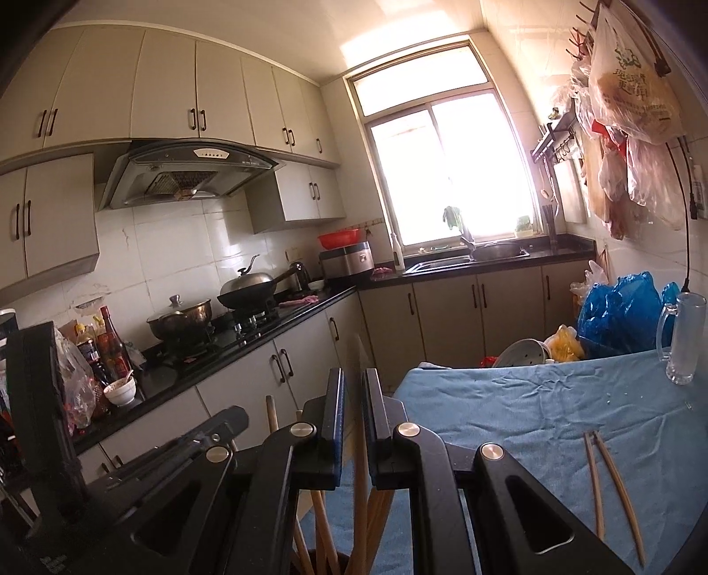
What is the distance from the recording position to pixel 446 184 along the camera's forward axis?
1807 millimetres

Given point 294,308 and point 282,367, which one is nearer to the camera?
point 282,367

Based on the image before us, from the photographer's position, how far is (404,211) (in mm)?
2046

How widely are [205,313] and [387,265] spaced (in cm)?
135.9

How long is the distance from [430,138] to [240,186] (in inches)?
56.58

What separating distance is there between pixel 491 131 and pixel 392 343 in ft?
5.611

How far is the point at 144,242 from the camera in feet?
3.419

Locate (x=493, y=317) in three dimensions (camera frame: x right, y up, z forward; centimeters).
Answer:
(78.3, -6.6, 132.7)

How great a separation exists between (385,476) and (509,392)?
18.11 inches

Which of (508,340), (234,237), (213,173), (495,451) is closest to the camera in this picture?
(495,451)

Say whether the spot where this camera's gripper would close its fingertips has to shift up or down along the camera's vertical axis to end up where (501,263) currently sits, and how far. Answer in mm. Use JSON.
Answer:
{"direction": "up", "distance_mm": 252}

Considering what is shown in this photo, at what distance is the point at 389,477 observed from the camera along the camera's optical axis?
66 mm

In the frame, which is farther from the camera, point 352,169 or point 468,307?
point 352,169

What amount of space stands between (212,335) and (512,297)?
4.926 feet

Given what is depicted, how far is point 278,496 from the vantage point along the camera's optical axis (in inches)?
2.00

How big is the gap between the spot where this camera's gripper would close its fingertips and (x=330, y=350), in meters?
1.280

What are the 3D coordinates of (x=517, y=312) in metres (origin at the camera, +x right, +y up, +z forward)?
(0.894, -0.037, 1.252)

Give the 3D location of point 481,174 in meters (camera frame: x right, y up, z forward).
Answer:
(0.959, 0.954, 1.643)

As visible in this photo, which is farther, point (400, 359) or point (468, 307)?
point (400, 359)

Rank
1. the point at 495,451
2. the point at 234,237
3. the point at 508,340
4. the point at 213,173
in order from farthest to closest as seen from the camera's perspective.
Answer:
1. the point at 234,237
2. the point at 508,340
3. the point at 213,173
4. the point at 495,451

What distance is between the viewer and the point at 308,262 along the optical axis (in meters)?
2.119

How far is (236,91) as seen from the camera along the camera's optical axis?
3.580ft

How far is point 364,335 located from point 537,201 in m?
1.503

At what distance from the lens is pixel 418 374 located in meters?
0.573

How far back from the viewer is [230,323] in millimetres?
1305

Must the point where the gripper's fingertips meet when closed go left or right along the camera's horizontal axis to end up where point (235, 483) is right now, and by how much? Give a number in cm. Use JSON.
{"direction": "left", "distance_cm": 3.3}

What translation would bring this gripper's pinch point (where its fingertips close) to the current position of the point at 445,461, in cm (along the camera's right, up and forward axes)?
(2.5, -0.6, -6.7)
